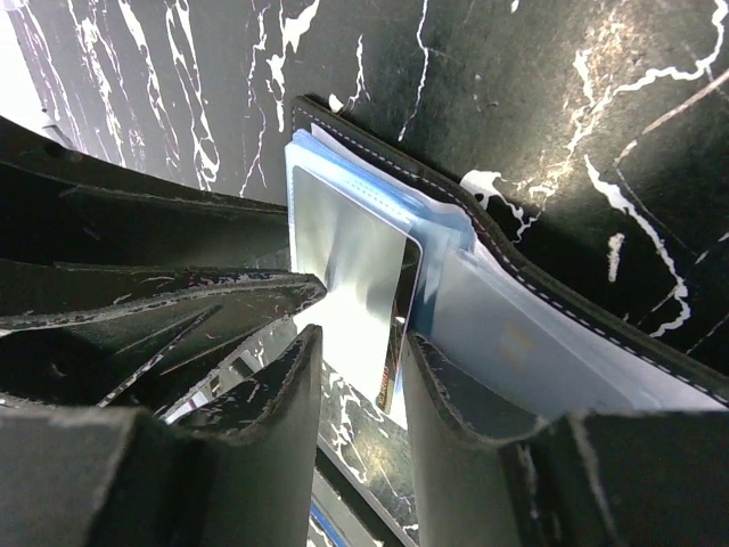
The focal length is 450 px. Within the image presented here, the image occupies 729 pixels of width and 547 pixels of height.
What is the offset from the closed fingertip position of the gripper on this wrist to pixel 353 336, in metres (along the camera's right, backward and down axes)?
(-0.004, -0.012, 0.002)

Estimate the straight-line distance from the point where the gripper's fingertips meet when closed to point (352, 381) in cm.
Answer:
3.6

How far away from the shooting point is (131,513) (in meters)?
0.04

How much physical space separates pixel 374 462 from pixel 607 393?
0.16m

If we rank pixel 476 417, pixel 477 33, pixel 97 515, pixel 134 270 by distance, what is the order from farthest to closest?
1. pixel 134 270
2. pixel 477 33
3. pixel 476 417
4. pixel 97 515

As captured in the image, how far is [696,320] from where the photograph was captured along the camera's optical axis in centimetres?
8.6

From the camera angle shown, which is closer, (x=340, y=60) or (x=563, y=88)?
(x=563, y=88)

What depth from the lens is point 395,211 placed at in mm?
116

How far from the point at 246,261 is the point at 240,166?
4.9 cm

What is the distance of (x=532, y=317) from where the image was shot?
0.321ft

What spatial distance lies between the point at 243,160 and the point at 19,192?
0.281 ft

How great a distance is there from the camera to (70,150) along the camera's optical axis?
13.8 centimetres

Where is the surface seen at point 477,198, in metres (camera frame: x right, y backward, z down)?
(0.027, -0.113, -0.020)

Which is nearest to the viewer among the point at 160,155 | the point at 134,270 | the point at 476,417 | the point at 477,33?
the point at 476,417

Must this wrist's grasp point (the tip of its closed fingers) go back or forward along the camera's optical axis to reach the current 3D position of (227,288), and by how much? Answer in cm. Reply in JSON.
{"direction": "back", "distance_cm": 2.1}

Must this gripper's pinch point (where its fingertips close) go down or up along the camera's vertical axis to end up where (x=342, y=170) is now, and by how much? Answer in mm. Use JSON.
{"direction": "up", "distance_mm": 50}

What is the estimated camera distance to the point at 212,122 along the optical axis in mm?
203

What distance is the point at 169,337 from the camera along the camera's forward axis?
0.446 ft

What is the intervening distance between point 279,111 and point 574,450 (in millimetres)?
154

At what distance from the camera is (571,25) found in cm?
8.1

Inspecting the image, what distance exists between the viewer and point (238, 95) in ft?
0.58

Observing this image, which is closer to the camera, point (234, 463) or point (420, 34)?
point (234, 463)

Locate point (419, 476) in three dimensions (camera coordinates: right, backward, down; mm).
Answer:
(12, -101, 45)

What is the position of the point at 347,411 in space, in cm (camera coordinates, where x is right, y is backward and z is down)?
(-1.1, -22.4, 6.7)

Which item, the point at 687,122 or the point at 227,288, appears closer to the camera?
the point at 687,122

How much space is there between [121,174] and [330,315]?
0.278 feet
